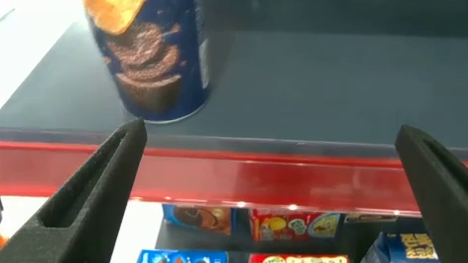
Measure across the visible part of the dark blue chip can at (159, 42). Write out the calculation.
True span ≈ 5.7 cm
Opposite edges: (99, 48), (199, 39)
Span in pixels = sqrt((199 - 99)^2 + (48 - 39)^2) = 100 px
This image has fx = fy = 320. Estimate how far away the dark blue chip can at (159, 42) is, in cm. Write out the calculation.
Distance = focal length * true span / span in pixels = 320 * 5.7 / 100 = 18.2 cm
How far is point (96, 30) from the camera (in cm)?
17.6
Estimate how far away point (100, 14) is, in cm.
16.4
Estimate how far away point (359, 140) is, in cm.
20.4
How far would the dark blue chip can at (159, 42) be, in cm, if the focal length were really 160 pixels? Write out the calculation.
Distance = focal length * true span / span in pixels = 160 * 5.7 / 100 = 9.1 cm
